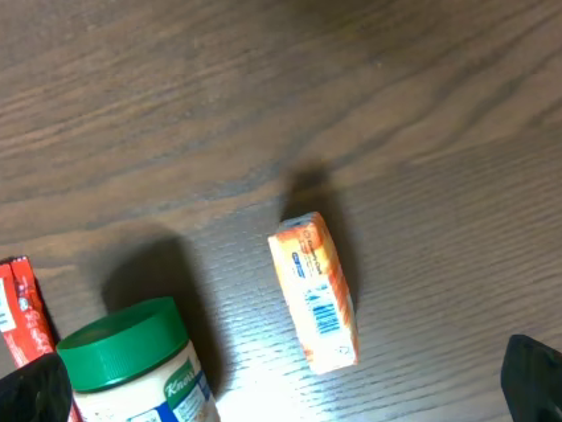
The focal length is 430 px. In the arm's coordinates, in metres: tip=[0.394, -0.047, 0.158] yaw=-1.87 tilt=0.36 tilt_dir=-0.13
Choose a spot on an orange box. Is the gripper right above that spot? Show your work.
Orange box: at (310, 273)
Where the gripper would land: (290, 280)
Gap right in the image ≈ 0.009 m
Gap up in the image ≈ 0.004 m
Image right, in the arm's axes = (cos(yaw), sin(yaw)) = (cos(-1.87), sin(-1.87)) = (-0.295, -0.956)
Image up, in the arm's axes = (-sin(yaw), cos(yaw)) = (0.956, -0.295)
Move = gap right × image right + gap up × image up = 0.009 × (-0.295, -0.956) + 0.004 × (0.956, -0.295) = (0.001, -0.010) m
Target = tip + move = (0.394, -0.047) + (0.001, -0.010) = (0.395, -0.057) m
Length of the move = √(0.001² + (-0.010)²) = 0.010 m
Lined up (within 0.02 m)? 0.010 < 0.02, so yes
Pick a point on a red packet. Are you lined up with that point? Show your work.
Red packet: at (7, 279)
Where the gripper would land: (290, 280)
Gap right in the image ≈ -0.180 m
Gap up in the image ≈ -0.014 m
Image right, in the arm's axes = (cos(yaw), sin(yaw)) = (cos(-1.87), sin(-1.87)) = (-0.295, -0.956)
Image up, in the arm's axes = (-sin(yaw), cos(yaw)) = (0.956, -0.295)
Move = gap right × image right + gap up × image up = -0.180 × (-0.295, -0.956) + (-0.014) × (0.956, -0.295) = (0.040, 0.176) m
Target = tip + move = (0.394, -0.047) + (0.040, 0.176) = (0.434, 0.129) m
Length of the move = √(0.040² + 0.176²) = 0.180 m
Lined up (within 0.02 m)? 0.180 ≥ 0.02, so no
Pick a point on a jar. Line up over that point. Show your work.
Jar: at (142, 393)
Where the gripper would land: (290, 280)
Gap right in the image ≈ -0.072 m
Gap up in the image ≈ -0.056 m
Image right, in the arm's axes = (cos(yaw), sin(yaw)) = (cos(-1.87), sin(-1.87)) = (-0.295, -0.956)
Image up, in the arm's axes = (-sin(yaw), cos(yaw)) = (0.956, -0.295)
Move = gap right × image right + gap up × image up = -0.072 × (-0.295, -0.956) + (-0.056) × (0.956, -0.295) = (-0.032, 0.085) m
Target = tip + move = (0.394, -0.047) + (-0.032, 0.085) = (0.362, 0.038) m
Length of the move = √((-0.032)² + 0.085²) = 0.091 m
Lined up before the move (within 0.02 m)? 0.091 ≥ 0.02, so no
